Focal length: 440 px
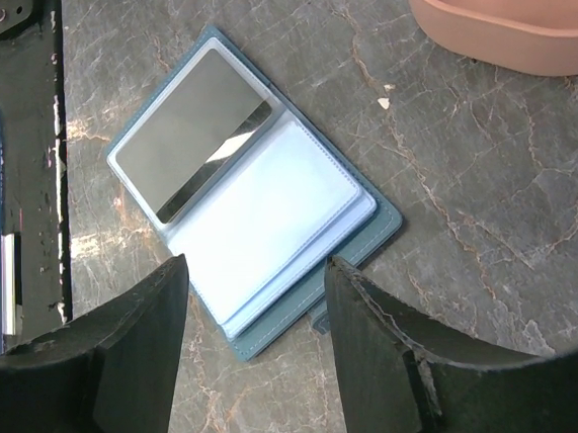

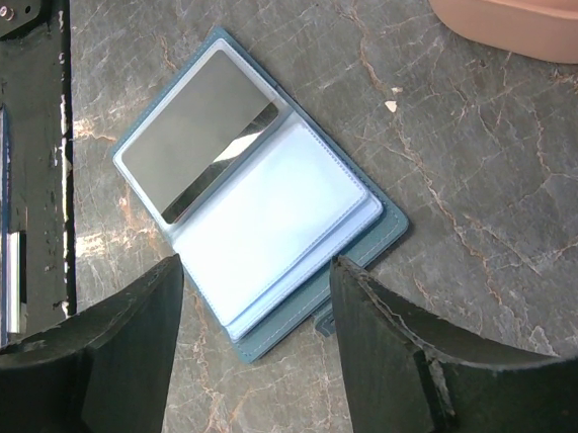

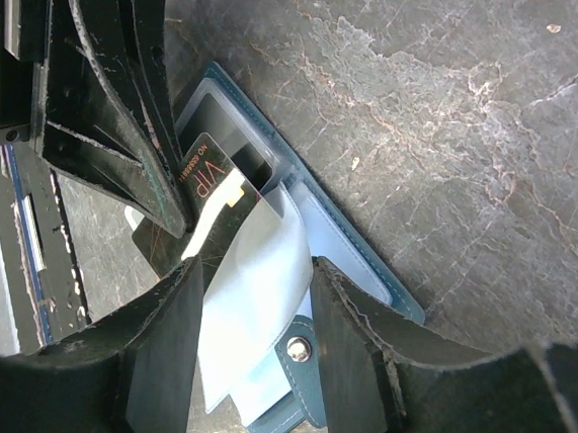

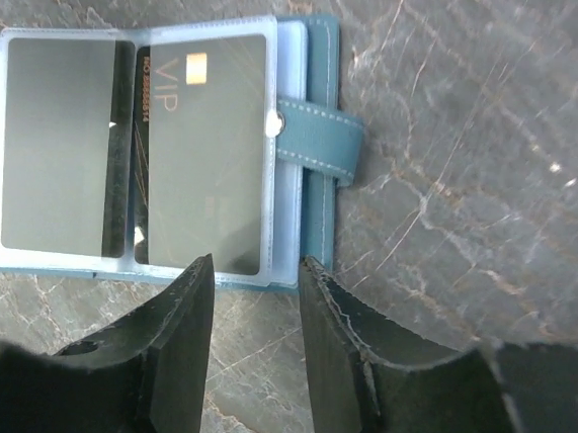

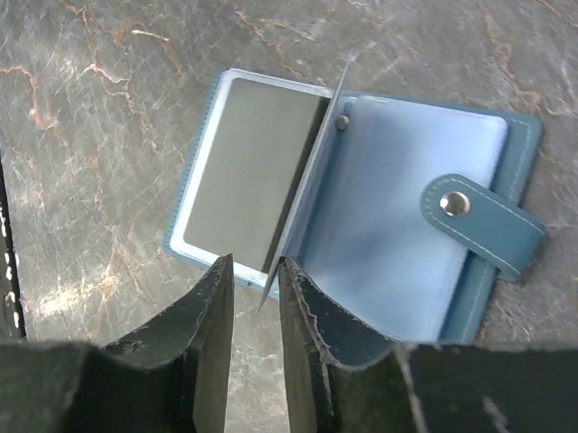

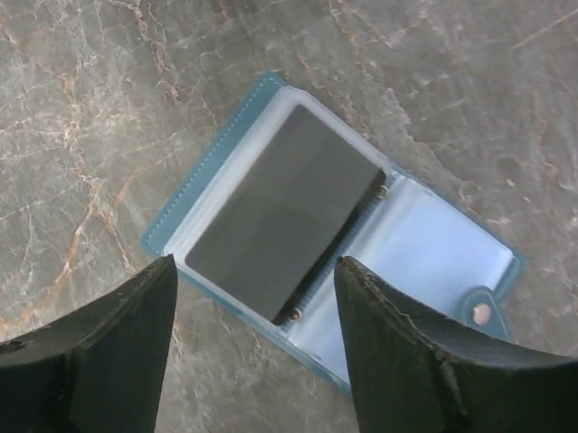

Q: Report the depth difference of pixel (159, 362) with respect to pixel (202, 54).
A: -3.5 inches
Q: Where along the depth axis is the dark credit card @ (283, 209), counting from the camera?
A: 7.6 inches
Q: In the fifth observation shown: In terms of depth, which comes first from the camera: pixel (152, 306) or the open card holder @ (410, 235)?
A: the open card holder @ (410, 235)
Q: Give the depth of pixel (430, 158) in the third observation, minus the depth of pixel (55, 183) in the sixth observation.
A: -1.7 inches
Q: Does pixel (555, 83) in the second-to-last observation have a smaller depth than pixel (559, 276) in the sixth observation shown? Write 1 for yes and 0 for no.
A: 1
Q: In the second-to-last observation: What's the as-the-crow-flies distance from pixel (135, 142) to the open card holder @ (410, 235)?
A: 6.8 inches
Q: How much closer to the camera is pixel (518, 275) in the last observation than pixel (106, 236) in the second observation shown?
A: 1.6 inches
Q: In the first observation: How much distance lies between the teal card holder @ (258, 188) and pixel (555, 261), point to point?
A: 5.1 inches
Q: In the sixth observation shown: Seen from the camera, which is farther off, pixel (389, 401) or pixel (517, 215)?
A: pixel (517, 215)
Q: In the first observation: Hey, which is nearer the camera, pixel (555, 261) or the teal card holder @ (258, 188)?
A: pixel (555, 261)
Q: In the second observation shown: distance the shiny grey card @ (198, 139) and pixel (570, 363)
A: 8.4 inches
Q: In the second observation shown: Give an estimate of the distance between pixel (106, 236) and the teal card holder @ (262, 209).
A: 4.5 inches
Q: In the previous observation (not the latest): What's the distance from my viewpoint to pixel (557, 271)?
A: 6.6 inches
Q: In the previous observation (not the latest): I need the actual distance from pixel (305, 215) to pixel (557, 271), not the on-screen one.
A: 3.9 inches
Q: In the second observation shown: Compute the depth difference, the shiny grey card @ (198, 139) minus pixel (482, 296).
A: 1.9 inches
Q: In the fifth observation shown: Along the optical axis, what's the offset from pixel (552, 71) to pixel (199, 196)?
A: 1.5 inches
